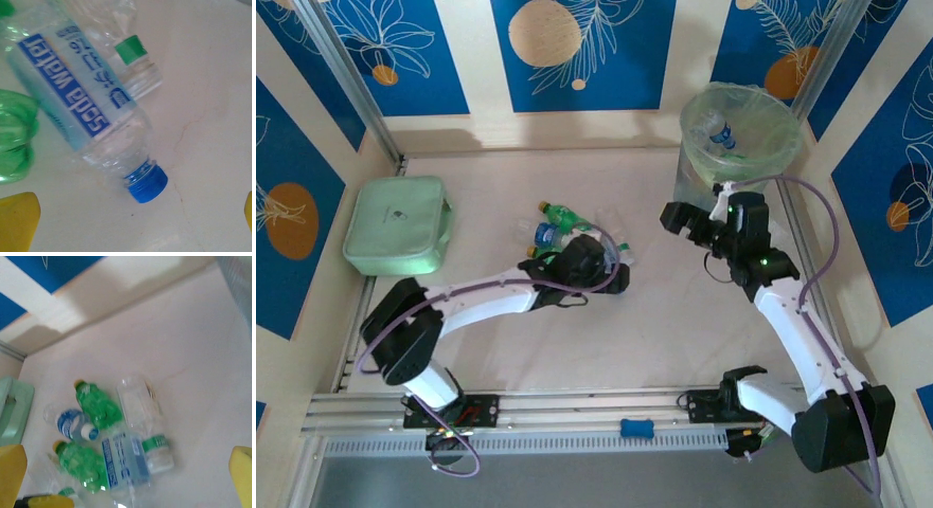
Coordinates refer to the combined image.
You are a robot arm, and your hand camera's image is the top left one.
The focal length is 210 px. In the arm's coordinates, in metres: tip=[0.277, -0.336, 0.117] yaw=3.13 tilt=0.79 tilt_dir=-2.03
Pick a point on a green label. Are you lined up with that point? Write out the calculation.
Green label: pixel (135, 58)
Going straight down, the gripper lands at: (97, 190)
Offset right in the picture ≈ 0.019 m
Offset up in the picture ≈ 0.109 m
Picture right, in the arm's axes = (cos(yaw), sin(yaw)) = (cos(3.13), sin(3.13)) = (-1.000, 0.012)
Picture up, in the arm's axes = (-sin(yaw), cos(yaw)) = (-0.012, -1.000)
Move = offset right × picture right + offset up × picture up = 0.019 × (-1.000, 0.012) + 0.109 × (-0.012, -1.000) = (-0.020, -0.109) m
Target = tip + move = (0.277, -0.336) + (-0.020, -0.109) = (0.257, -0.445) m
Distance to move = √((-0.020)² + (-0.109)²) = 0.111 m
Lined up (within 0.02 m)? 0.111 ≥ 0.02, so no
